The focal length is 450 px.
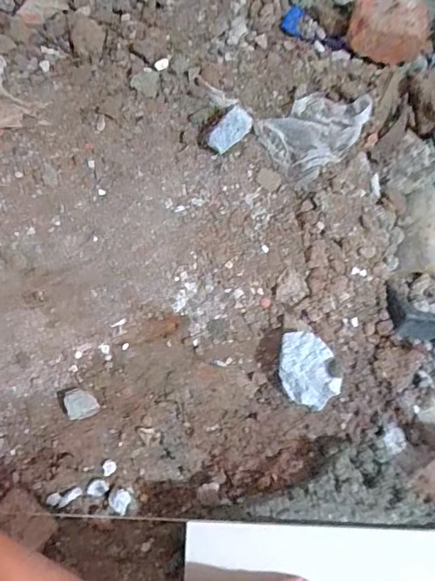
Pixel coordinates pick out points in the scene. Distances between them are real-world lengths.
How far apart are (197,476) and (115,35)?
53.0 cm

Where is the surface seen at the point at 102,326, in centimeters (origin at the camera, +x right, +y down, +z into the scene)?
(-12.2, 3.8, 48.3)

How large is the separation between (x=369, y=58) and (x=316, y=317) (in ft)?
1.049

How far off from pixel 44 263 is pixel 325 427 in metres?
0.345

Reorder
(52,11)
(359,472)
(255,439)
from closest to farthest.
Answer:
(359,472) < (255,439) < (52,11)

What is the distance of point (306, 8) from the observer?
578 mm

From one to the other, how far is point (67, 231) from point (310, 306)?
28.2cm

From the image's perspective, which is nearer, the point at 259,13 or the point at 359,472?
the point at 359,472

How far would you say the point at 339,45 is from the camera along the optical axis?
0.564 meters

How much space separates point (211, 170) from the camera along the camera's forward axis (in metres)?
0.520

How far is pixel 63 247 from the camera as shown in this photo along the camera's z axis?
1.676ft

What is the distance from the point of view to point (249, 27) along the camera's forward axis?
57.1 centimetres

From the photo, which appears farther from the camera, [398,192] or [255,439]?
[398,192]

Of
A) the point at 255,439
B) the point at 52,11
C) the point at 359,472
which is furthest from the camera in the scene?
the point at 52,11

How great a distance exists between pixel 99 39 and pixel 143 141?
16.7 cm

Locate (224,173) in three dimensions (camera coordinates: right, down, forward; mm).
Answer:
(8, -133, 517)

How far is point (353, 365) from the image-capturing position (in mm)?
468

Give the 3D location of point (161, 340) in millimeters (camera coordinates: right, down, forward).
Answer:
(-59, 53, 480)

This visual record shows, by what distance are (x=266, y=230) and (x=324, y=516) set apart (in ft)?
0.941

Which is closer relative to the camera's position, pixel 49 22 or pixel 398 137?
pixel 398 137

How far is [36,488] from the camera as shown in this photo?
426mm

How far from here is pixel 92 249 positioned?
1.668ft

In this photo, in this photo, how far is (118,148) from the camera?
525mm
